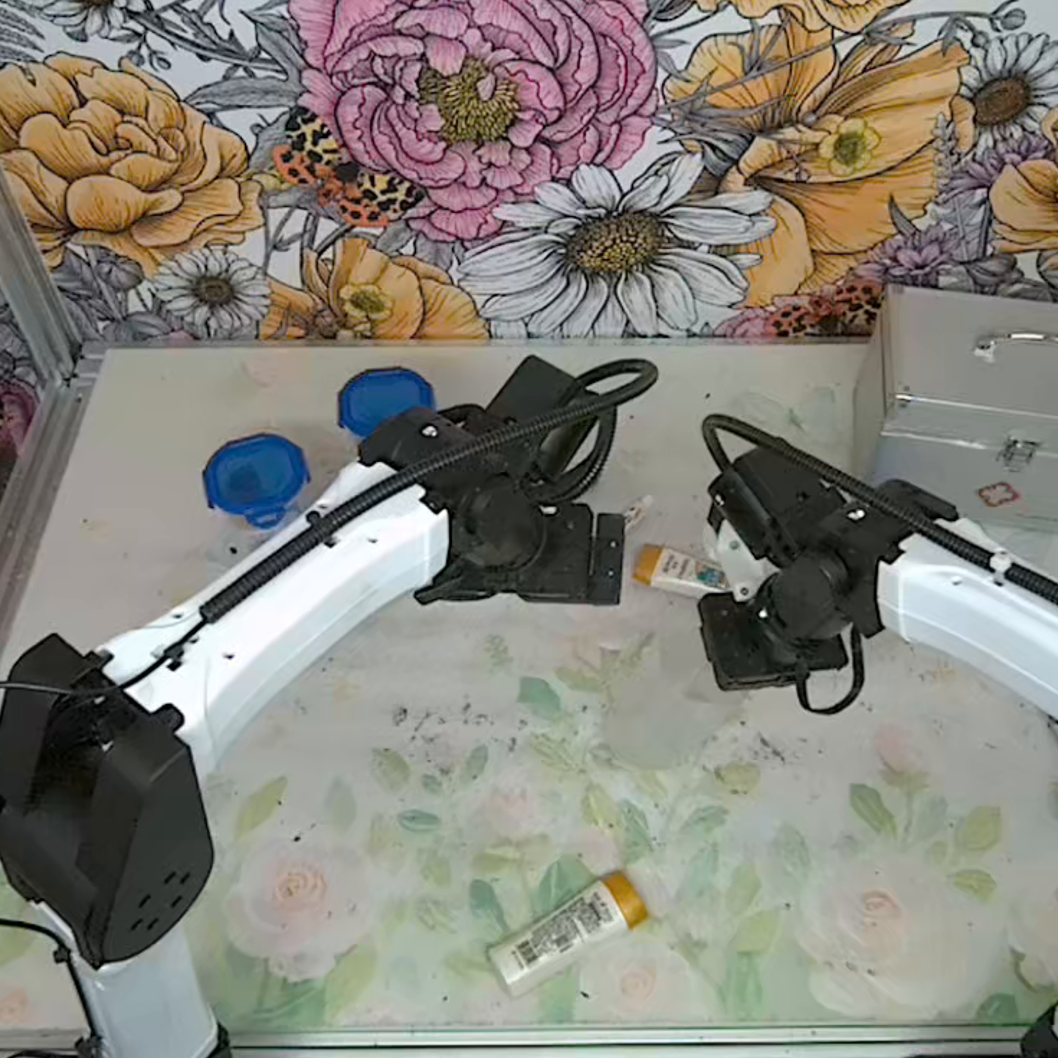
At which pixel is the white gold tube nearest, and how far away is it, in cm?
(613, 906), 82.6 cm
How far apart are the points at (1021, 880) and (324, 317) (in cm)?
88.6
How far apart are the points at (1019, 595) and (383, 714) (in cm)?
57.1
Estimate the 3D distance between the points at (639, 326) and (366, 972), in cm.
73.9
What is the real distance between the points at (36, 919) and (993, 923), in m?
0.699
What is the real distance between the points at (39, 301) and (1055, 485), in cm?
106.6
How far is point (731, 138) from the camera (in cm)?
107.5
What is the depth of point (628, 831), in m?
0.890
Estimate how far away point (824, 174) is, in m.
1.104
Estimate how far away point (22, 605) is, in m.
1.033
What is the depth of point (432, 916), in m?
0.844
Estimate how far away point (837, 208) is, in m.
1.138
